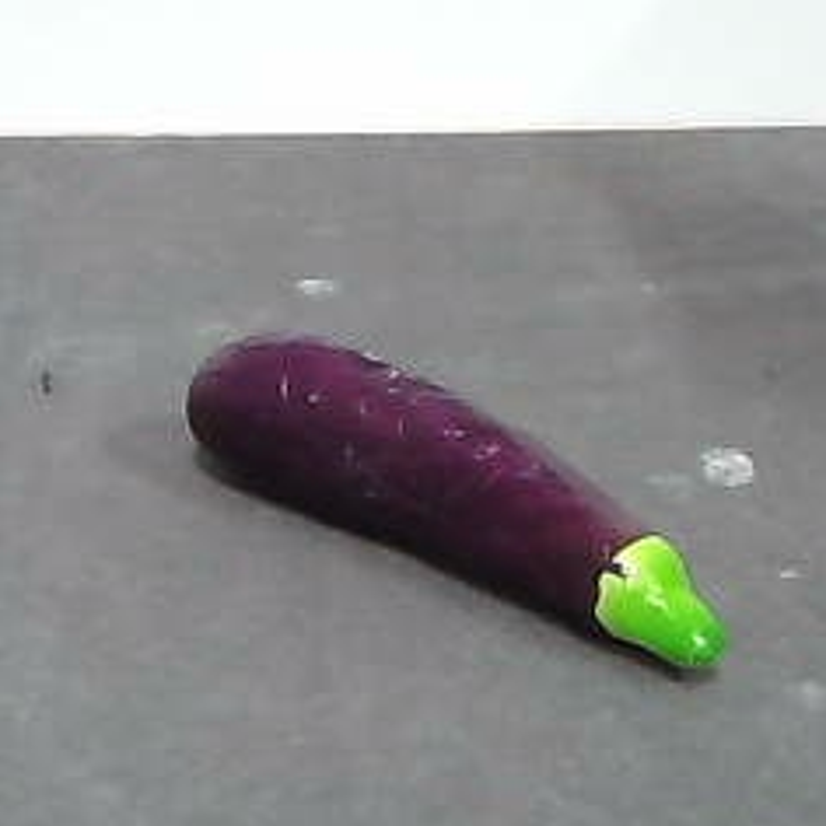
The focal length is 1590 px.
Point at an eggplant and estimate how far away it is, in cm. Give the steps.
Position in the image: (446, 488)
Opposite edges: (436, 565), (498, 420)
Apparent span = √((498 - 436)² + (565 - 420)²) = 158 px
Real span ≈ 4.0 cm
Distance from the camera = focal length × real span / apparent span = 1590 × 4.0 / 158 = 40.3 cm
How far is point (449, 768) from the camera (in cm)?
34.4
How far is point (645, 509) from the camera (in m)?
0.44
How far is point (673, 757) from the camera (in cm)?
34.9
